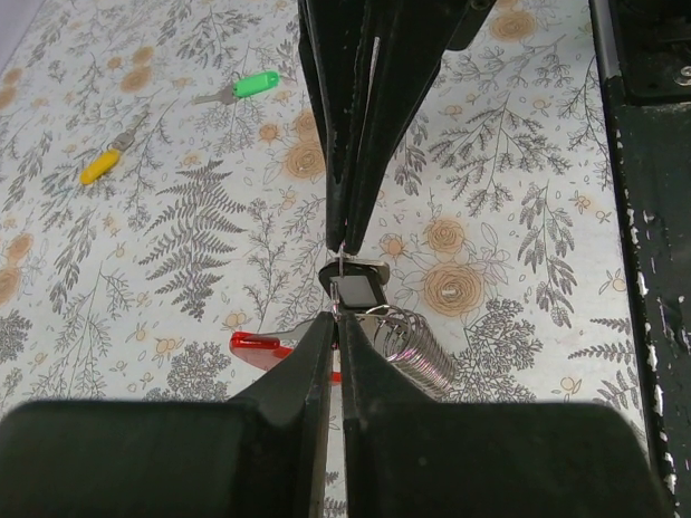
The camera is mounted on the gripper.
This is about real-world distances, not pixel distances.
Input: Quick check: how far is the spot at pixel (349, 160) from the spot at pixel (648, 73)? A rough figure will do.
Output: 0.32 meters
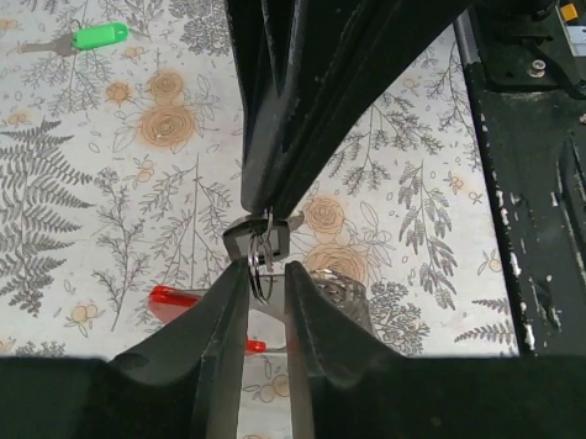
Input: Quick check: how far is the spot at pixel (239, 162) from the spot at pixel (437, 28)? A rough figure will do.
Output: 0.26 meters
